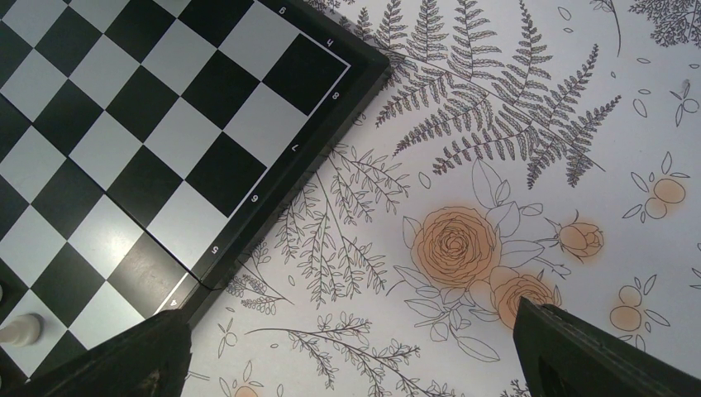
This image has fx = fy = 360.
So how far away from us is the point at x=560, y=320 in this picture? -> about 8.2 centimeters
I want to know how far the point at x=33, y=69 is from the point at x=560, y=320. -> about 27.9 centimeters
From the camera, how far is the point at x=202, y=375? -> about 18.3 centimeters
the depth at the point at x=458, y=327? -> about 16.8 centimeters
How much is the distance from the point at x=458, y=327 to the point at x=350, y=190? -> about 8.4 centimeters
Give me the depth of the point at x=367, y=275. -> about 17.7 centimeters
